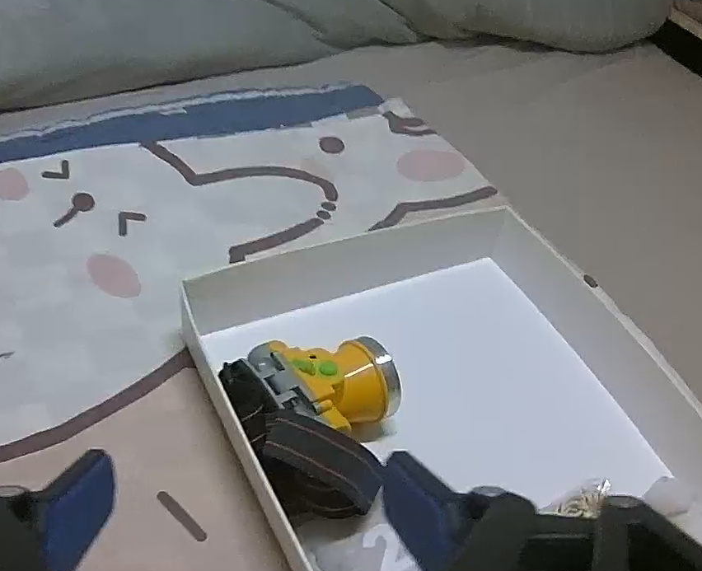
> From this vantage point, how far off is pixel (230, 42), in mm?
676 mm
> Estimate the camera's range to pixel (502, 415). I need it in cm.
38.9 cm
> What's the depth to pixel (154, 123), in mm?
559 mm
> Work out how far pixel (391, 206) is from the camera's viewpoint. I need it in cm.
53.9 cm
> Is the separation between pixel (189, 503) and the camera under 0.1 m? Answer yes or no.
no
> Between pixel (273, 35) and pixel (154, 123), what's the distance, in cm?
23.4 cm
